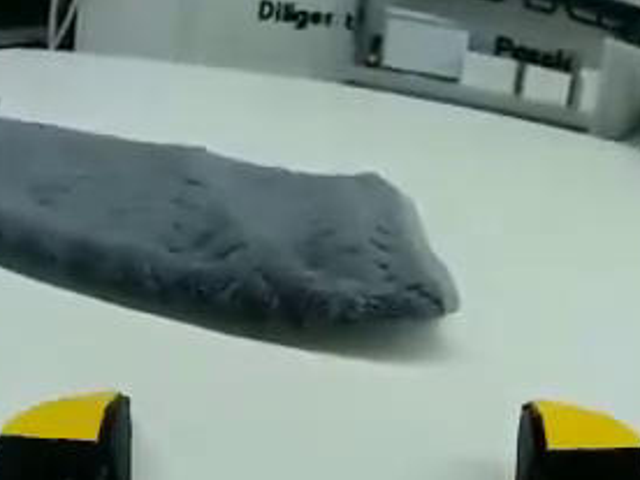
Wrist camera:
Along the camera's viewing axis, the spot at pixel (617, 73) is 3 ft out.
The camera's distance to the spot at pixel (40, 42) comes out to 8 ft.
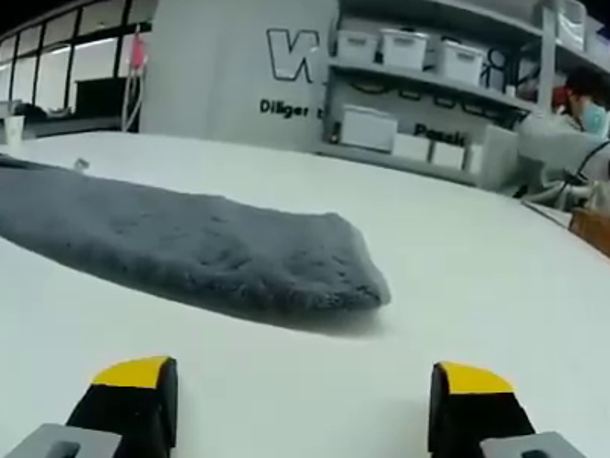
Along the camera's viewing axis, the spot at pixel (394, 181) is 2 ft out.
The camera's distance to the spot at pixel (101, 69) comes out to 11 ft.
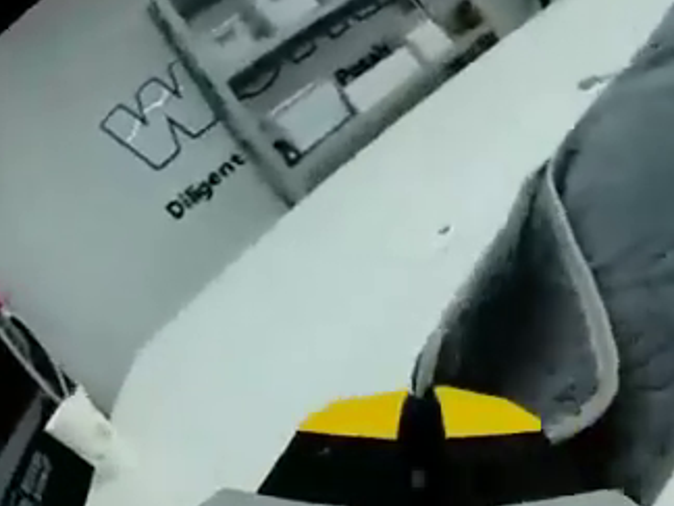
Along the camera's viewing axis, the spot at pixel (450, 23) is 9 ft out.
The camera's distance to the spot at pixel (439, 148) comes out to 2 ft.
